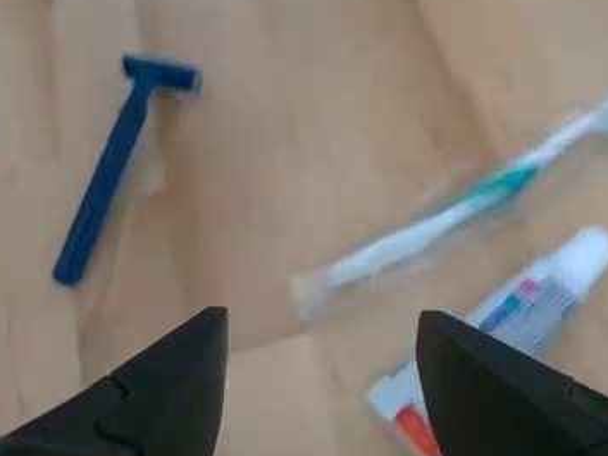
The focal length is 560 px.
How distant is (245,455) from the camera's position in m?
0.201

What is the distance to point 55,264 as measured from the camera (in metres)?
0.238

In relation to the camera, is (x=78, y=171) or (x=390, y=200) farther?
(x=78, y=171)

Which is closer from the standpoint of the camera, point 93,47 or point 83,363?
point 83,363

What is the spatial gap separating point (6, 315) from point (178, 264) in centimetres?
7.7

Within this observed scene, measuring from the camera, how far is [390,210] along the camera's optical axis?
233 mm

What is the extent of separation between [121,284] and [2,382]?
6.1 cm

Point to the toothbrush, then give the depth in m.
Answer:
(491, 195), 0.224 m

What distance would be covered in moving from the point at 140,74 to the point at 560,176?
7.54 inches

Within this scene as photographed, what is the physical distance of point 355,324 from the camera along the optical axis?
0.216 meters

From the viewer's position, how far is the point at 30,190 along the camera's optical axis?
0.255m

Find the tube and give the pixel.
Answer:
(503, 329)

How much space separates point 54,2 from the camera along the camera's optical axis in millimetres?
301

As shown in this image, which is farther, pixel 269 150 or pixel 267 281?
pixel 269 150

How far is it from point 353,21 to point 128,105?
0.115 m

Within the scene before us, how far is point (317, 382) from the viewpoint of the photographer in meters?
0.208

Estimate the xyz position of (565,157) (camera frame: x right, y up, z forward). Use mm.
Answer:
(108, 29, 235)

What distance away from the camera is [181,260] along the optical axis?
233 mm

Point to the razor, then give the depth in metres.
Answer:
(109, 171), 0.241 metres

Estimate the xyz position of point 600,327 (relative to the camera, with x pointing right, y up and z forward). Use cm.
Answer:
(10.7, -3.6, 20.7)
